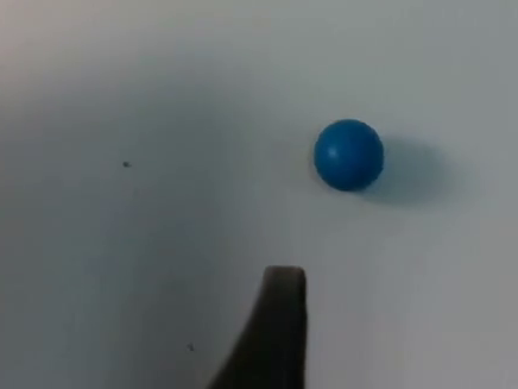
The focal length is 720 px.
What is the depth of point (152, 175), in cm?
47.6
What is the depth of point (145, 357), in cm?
43.2
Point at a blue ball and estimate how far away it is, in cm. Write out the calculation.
Location: (348, 151)
Opposite edges: (348, 119), (348, 190)
Size in pixels = 190 - 119 = 71 px
Actual size ~ 4.5 cm
Distance = focal length * actual size / size in pixels = 720 * 4.5 / 71 = 45.6 cm
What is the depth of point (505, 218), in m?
0.460
